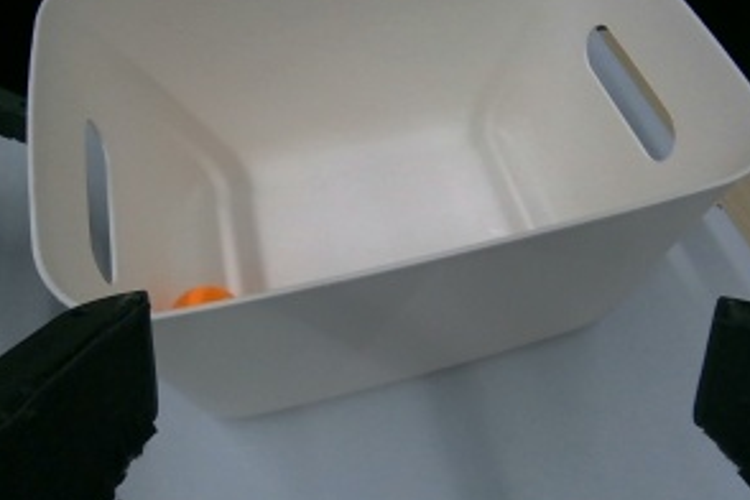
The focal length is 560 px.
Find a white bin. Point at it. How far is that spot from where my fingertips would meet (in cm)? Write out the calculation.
Where the fingertips would meet: pixel (412, 300), depth: about 11.2 cm
White bin: pixel (391, 279), depth: about 17.4 cm
Forward = object depth - fingertip depth = 17.4 - 11.2 = 6.2 cm
Right of the fingertips: about -0.2 cm
Down from the fingertips: about -0.3 cm
Distance = sqrt(forward^2 + right^2 + down^2) = sqrt(6.2^2 + (-0.2)^2 + (-0.3)^2) = 6.2 cm
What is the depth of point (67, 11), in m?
0.236
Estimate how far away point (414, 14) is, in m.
0.307
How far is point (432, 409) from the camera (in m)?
0.296
